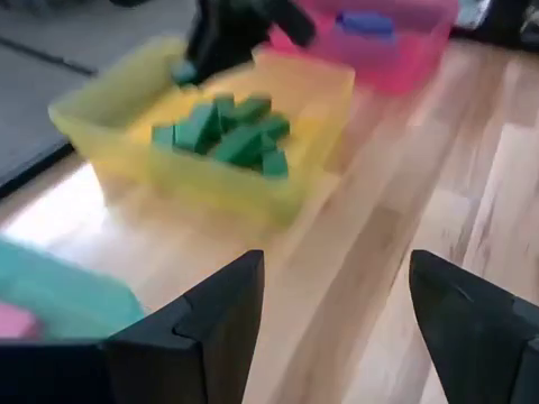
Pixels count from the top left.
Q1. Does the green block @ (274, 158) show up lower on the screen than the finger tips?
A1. No.

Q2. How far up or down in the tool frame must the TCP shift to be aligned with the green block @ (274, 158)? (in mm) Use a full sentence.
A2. The up/down offset of the green block @ (274, 158) from the tool axis, in the gripper's own frame, is 26 mm down.

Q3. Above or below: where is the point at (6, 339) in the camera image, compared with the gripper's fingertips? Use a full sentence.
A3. The point at (6, 339) appears below the gripper's fingertips in the camera image.

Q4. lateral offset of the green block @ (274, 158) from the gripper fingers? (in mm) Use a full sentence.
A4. To be in line with the green block @ (274, 158), the fingertips should slide 45 mm to the left.

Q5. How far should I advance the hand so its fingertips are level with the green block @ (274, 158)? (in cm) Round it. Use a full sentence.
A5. The along-axis distance from the fingertips to the green block @ (274, 158) works out to 26 cm.

